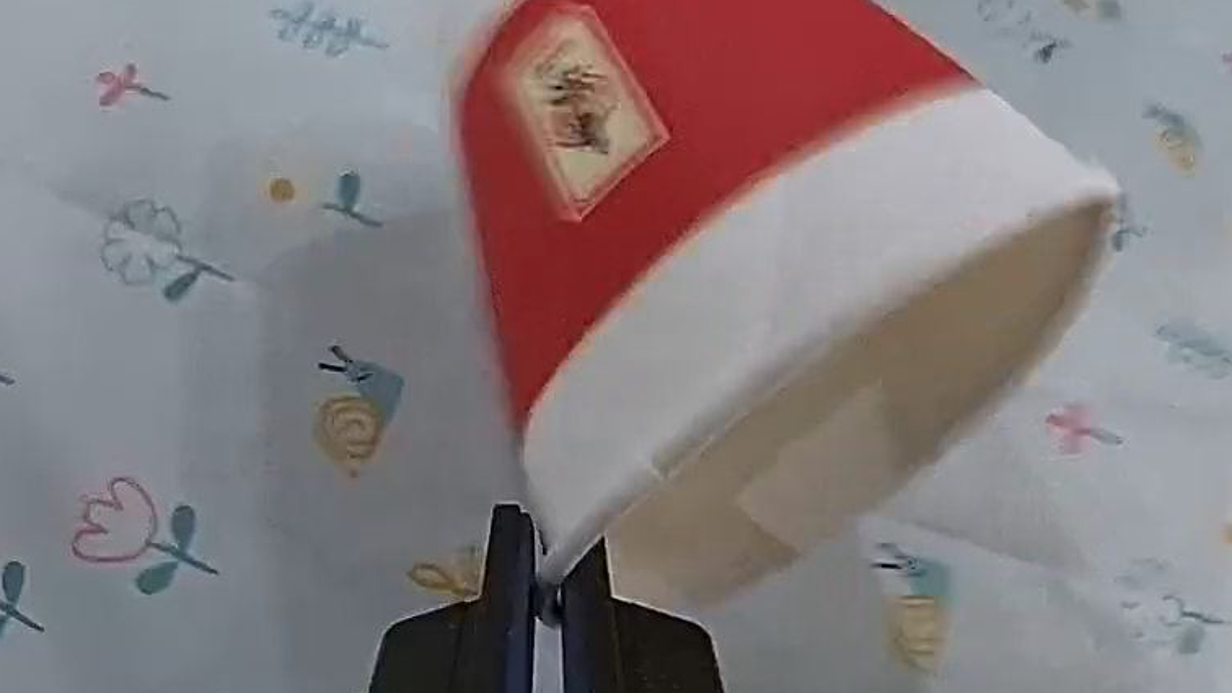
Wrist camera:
Find the true width of the red-and-white paper cup at (773, 247). Answer in a sentence.
Answer:
The red-and-white paper cup at (773, 247) is approximately 7.7cm in width.
Can you tell how far the red-and-white paper cup at (773, 247) is from the camera? Answer in a sentence.
Answer:
The z-distance from the camera to the red-and-white paper cup at (773, 247) is 9.0cm.
